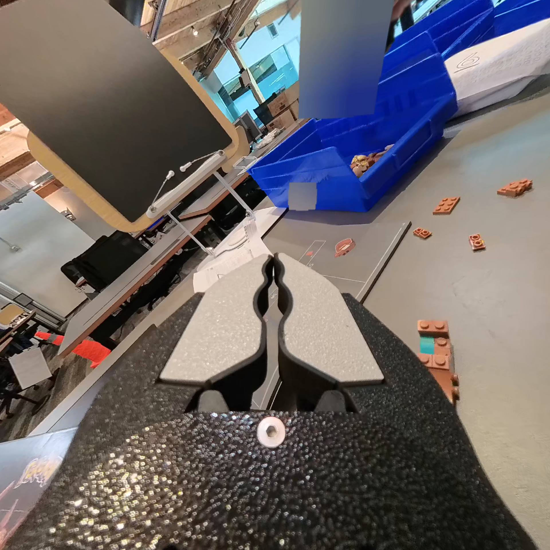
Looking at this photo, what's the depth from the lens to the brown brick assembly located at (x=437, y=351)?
0.142 metres
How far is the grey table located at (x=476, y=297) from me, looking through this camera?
0.167 metres
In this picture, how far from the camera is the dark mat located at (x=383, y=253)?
0.246 metres
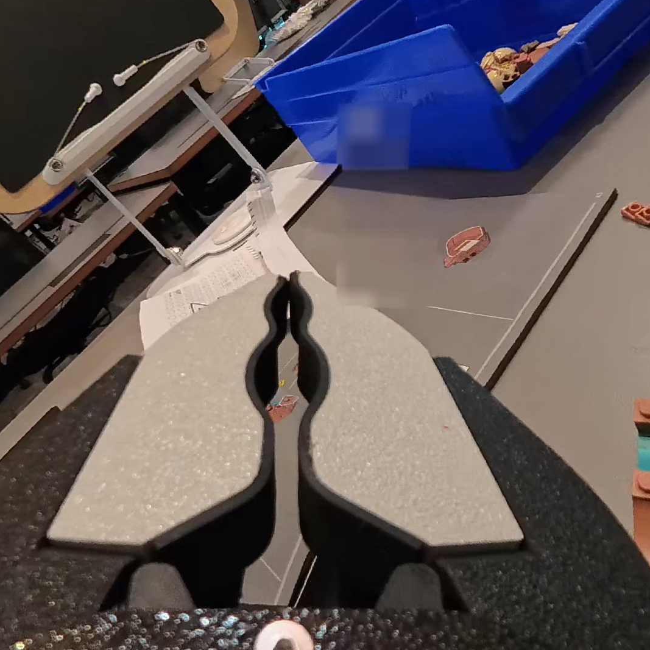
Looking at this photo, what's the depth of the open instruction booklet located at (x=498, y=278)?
0.257 metres
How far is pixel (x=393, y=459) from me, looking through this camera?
0.075 metres
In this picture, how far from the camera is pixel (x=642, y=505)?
0.139 metres
